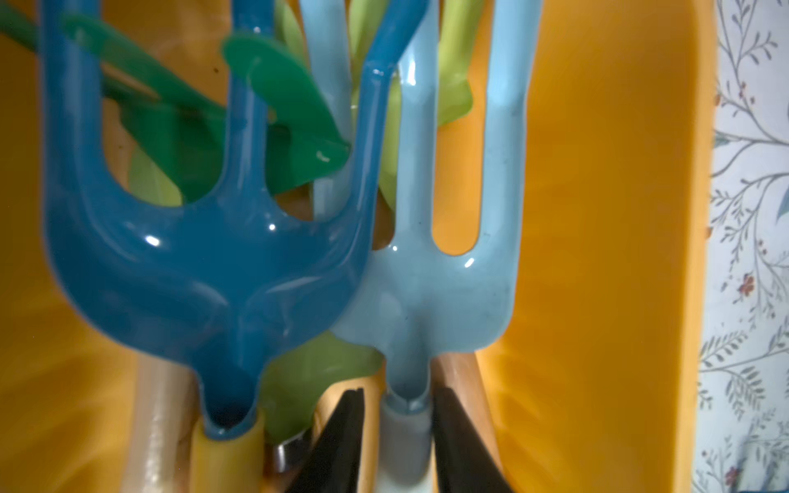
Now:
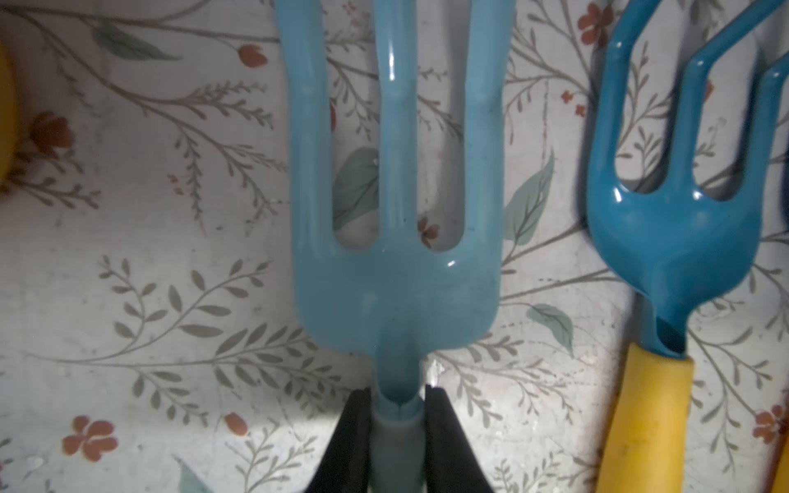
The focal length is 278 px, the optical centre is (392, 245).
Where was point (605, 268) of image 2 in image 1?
out of view
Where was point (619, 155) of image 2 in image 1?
out of view
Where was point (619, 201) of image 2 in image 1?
out of view
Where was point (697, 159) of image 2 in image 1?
out of view
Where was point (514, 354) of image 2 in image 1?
out of view
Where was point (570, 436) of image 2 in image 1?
out of view
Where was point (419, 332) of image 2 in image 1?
moved
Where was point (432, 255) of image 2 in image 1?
moved
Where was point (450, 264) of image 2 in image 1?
moved
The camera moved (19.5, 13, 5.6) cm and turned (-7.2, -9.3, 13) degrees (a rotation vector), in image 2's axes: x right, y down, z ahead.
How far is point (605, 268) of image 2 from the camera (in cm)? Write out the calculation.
Same point in image 1: out of view, so can't triangulate
Depth ~ 10.6 cm
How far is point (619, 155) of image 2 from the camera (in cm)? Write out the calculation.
Same point in image 1: out of view, so can't triangulate
Depth ~ 10.1 cm
